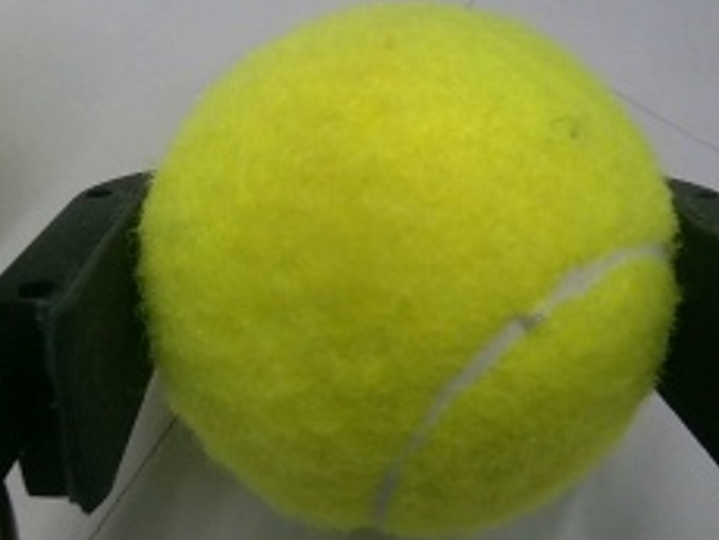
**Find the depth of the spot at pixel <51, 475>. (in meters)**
0.076 meters

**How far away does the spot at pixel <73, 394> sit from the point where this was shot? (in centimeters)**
7.3 centimeters

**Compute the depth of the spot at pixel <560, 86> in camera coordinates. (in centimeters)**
6.3 centimeters

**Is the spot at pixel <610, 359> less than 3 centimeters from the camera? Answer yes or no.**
no

